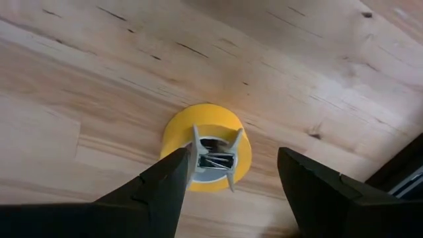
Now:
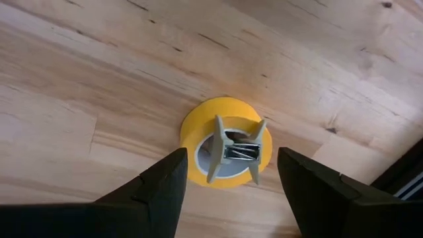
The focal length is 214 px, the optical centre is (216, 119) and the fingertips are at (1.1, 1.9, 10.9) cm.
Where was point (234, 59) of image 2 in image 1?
[214, 68]
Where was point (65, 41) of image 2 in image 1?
[45, 49]
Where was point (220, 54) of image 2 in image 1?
[199, 62]
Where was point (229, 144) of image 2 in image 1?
[203, 153]
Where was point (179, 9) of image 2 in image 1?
[157, 19]
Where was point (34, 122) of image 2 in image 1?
[20, 126]
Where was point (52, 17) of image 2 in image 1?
[31, 26]
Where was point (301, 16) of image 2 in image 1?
[281, 26]
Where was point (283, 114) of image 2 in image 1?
[265, 120]
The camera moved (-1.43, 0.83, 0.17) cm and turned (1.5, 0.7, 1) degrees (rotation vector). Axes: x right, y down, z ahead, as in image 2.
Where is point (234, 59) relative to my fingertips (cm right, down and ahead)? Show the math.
In image 1: (214, 68)
Lens distortion: small
Corrected for the turn = (214, 68) rotated by (-1.5, -0.7, -1) degrees = (211, 74)
Shift in x = 211 - 234 = -23 px
Pixels from centre = 211 - 216 = -5 px
Depth = (focal length * move right - pixels from centre * move ahead) / shift = (214 * (-1.43) - (-5) * 0.17) / (-23) = (-306.02 - (-0.85)) / (-23) = -305.17 / (-23) = 13.3 cm
Right of the camera = (x - centre x) * depth / focal length = (234 - 216) * 13.3 / 214 = 1.1 cm
Down from the camera = (y - centre y) * depth / focal length = (59 - 119) * 13.3 / 214 = -3.7 cm
From the fingertips = (right, down, depth) - fingertips = (1.1, -3.7, 13.3) - (1.1, 1.9, 10.9) = (0.0, -5.6, 2.4) cm
Between the fingers? no
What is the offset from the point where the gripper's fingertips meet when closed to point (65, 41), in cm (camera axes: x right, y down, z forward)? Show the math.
In image 1: (45, 49)
Lens distortion: small
Corrected for the turn = (45, 49) rotated by (-1.5, -0.7, -1) degrees = (41, 58)
Shift in x = 41 - 65 = -24 px
Pixels from centre = 41 - 216 = -175 px
Depth = (focal length * move right - pixels from centre * move ahead) / shift = (214 * (-1.43) - (-175) * 0.17) / (-24) = (-306.02 - (-29.75)) / (-24) = -276.27 / (-24) = 11.5 cm
Right of the camera = (x - centre x) * depth / focal length = (65 - 216) * 11.5 / 214 = -8.1 cm
Down from the camera = (y - centre y) * depth / focal length = (41 - 119) * 11.5 / 214 = -4.2 cm
From the fingertips = (right, down, depth) - fingertips = (-8.1, -4.2, 11.5) - (1.1, 1.9, 10.9) = (-9.2, -6.1, 0.6) cm
Between the fingers? no
